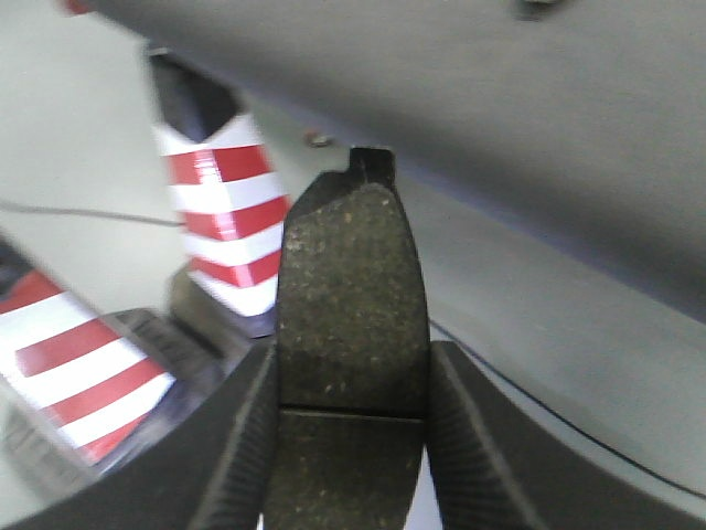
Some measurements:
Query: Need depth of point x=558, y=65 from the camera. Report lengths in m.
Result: Estimated at 0.441 meters.
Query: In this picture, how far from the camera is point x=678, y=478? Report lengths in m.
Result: It's 0.954 meters away.
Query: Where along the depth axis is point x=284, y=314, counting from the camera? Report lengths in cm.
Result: Roughly 11.7 centimeters from the viewpoint.
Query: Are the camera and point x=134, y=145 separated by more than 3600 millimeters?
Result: No
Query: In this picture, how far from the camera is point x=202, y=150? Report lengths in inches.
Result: The camera is 33.4 inches from point x=202, y=150.
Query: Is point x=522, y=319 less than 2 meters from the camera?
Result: Yes
